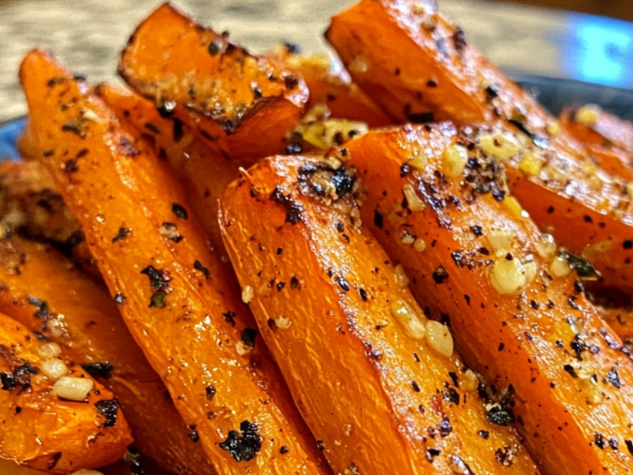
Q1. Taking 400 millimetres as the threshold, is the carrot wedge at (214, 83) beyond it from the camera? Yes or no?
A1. No.

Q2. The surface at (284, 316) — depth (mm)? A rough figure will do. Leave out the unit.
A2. 233

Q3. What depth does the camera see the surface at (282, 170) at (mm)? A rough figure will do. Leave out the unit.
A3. 240

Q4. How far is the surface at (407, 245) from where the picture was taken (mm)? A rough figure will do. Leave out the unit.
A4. 246

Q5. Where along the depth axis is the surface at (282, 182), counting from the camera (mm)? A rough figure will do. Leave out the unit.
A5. 239

